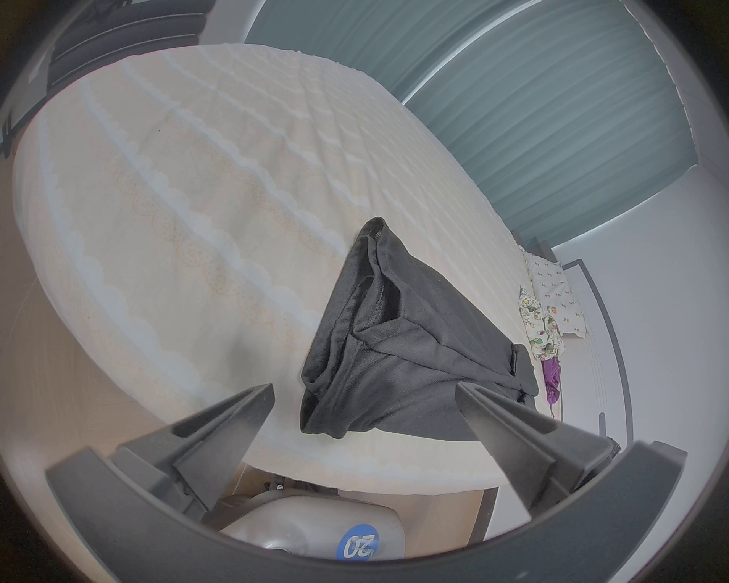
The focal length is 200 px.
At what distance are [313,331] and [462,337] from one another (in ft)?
0.631

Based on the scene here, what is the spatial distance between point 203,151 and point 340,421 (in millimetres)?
250

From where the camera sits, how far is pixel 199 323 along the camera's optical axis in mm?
94

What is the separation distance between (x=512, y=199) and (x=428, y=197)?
5.107 ft

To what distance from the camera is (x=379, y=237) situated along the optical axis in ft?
0.599

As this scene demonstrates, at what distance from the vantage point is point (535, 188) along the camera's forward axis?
1.171 meters

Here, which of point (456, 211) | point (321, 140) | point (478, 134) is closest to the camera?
point (321, 140)

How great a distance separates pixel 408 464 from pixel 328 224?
238 millimetres

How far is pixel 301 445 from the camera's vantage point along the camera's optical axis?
4.13 inches

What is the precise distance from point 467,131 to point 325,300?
167.8 cm

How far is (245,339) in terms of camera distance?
0.358ft

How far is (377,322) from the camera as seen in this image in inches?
6.08

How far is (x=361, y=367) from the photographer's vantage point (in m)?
0.142

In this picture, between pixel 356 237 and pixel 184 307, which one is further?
pixel 356 237

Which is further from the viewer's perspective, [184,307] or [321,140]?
[321,140]

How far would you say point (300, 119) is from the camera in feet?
0.730

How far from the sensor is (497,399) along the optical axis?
66 millimetres

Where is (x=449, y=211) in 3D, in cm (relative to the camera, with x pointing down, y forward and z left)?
(-19.2, 43.6, -20.5)

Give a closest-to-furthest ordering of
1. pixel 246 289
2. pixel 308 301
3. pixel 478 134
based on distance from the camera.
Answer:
pixel 246 289, pixel 308 301, pixel 478 134

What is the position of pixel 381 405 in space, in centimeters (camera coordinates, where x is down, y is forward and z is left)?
(8.8, 14.0, -1.3)

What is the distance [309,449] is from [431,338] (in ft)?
0.474

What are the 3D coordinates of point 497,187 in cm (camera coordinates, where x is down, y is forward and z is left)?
(-84.5, 131.1, -107.8)

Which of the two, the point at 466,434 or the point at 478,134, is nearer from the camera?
the point at 466,434
